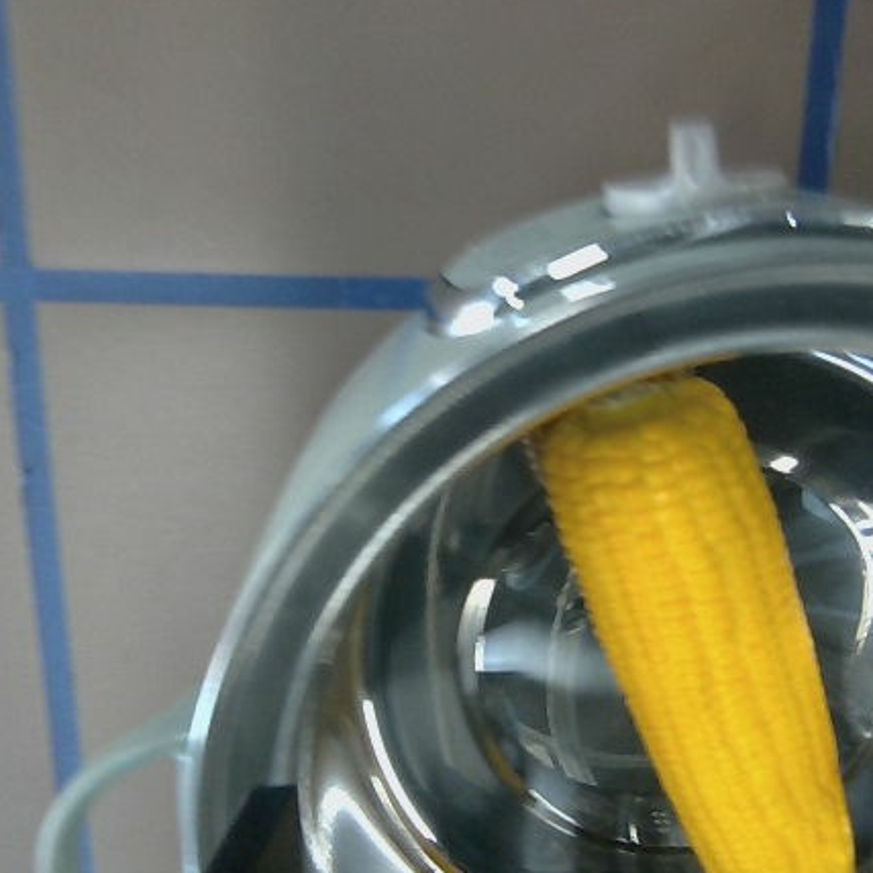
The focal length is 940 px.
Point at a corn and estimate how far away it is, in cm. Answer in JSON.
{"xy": [661, 504], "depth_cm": 20.3}
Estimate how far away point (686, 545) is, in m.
0.206
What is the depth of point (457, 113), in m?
0.271
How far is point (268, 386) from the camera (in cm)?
28.9
